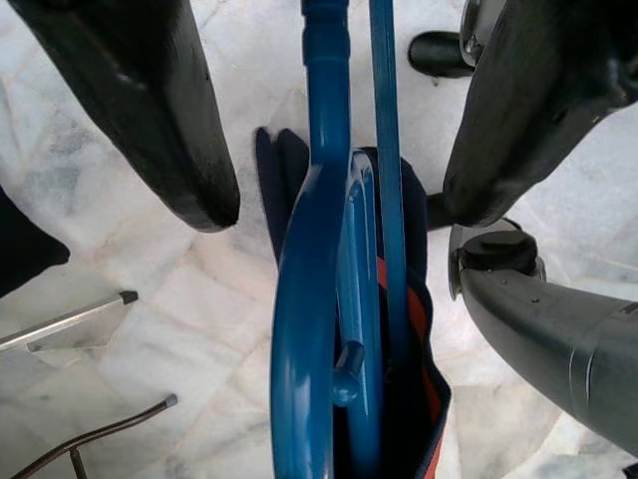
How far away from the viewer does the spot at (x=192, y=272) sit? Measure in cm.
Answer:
86.9 cm
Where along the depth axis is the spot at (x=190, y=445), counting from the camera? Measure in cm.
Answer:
105.6 cm
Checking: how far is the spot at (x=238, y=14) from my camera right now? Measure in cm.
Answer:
68.0 cm
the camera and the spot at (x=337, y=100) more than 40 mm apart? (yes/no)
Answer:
yes
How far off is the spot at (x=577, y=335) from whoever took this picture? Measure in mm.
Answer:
267 mm
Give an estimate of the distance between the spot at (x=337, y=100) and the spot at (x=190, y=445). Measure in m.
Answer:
1.170 m
